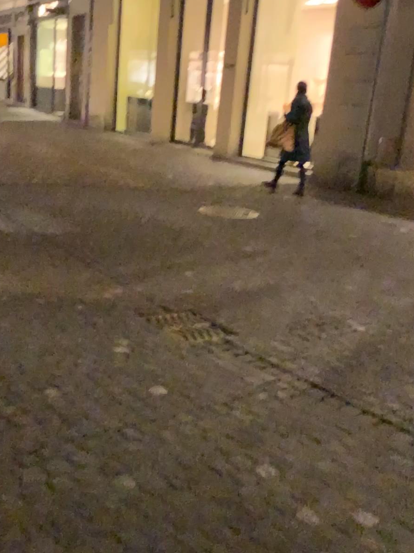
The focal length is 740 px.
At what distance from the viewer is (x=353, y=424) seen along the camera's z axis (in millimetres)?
3202

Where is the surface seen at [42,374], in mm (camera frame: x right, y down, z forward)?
(-755, 453, 3361)

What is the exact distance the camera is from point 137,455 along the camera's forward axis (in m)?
2.69

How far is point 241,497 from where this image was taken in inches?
97.0

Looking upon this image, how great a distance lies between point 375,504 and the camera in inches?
99.0

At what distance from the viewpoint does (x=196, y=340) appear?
4.11m

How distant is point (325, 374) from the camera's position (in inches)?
148

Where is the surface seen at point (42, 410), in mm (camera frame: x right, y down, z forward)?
(-675, 548, 2994)

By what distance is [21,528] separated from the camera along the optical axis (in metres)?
2.14

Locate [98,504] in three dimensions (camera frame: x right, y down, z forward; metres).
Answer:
(-0.35, 0.73, 2.32)

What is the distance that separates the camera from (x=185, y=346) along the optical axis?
399cm

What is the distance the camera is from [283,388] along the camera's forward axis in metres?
3.53
